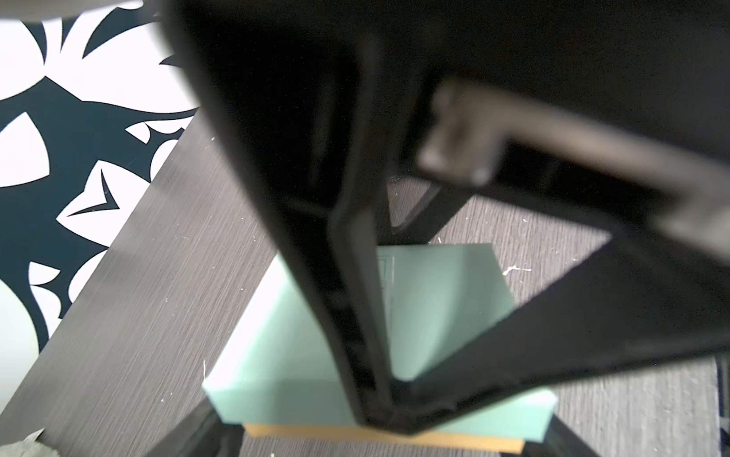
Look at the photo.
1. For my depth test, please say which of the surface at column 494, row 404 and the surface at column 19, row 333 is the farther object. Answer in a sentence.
As for the surface at column 494, row 404 and the surface at column 19, row 333, the farther away is the surface at column 19, row 333.
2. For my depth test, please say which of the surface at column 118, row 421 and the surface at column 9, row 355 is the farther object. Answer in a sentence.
As for the surface at column 118, row 421 and the surface at column 9, row 355, the farther away is the surface at column 9, row 355.
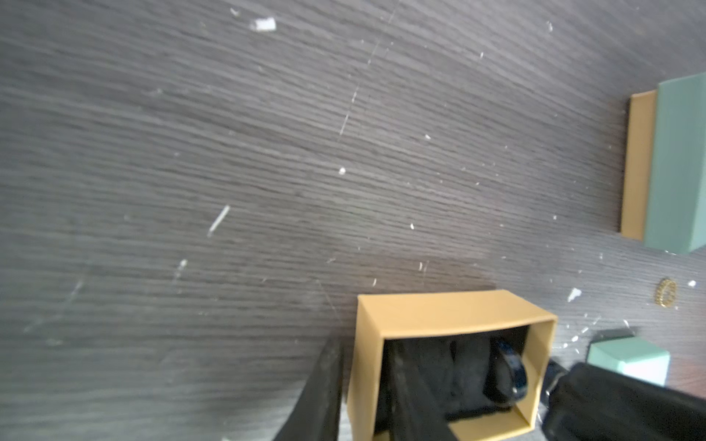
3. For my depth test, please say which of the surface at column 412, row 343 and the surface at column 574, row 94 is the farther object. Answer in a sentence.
As for the surface at column 412, row 343 and the surface at column 574, row 94, the farther away is the surface at column 574, row 94.
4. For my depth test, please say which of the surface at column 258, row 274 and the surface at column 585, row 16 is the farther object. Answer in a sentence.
As for the surface at column 258, row 274 and the surface at column 585, row 16, the farther away is the surface at column 585, row 16.
